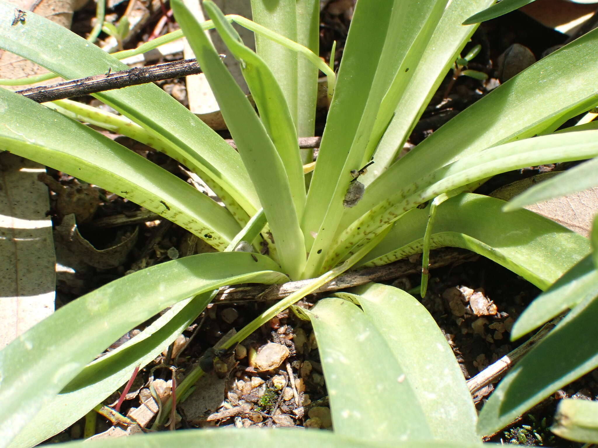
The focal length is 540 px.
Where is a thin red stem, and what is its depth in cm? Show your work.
Position in the image: (126, 389)
Edges: (115, 410), (139, 365)
Size in the image = √((139 - 115)² + (410 - 365)²) = 51 px
True size ≈ 1.8 cm
Depth = focal length · true size / size in the image = 540 · 1.8 / 51 = 19.1 cm
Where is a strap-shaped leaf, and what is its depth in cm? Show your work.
Position in the image: (488, 238)
Edges: (393, 229), (588, 248)
Size in the image = √((588 - 393)² + (248 - 229)²) = 196 px
True size ≈ 6.3 cm
Depth = focal length · true size / size in the image = 540 · 6.3 / 196 = 17.4 cm
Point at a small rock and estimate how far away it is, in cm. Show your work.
Position in the image: (514, 61)
Edges: (498, 75), (529, 49)
Size in the image = √((529 - 498)² + (75 - 49)²) = 40 px
True size ≈ 1.9 cm
Depth = focal length · true size / size in the image = 540 · 1.9 / 40 = 25.6 cm
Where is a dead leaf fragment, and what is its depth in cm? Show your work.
Position in the image: (88, 250)
Edges: (54, 233), (126, 255)
Size in the image = √((126 - 54)² + (255 - 233)²) = 75 px
True size ≈ 3.2 cm
Depth = focal length · true size / size in the image = 540 · 3.2 / 75 = 23.0 cm
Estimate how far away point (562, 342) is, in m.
0.142
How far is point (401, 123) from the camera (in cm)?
21.1
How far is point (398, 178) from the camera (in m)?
0.196
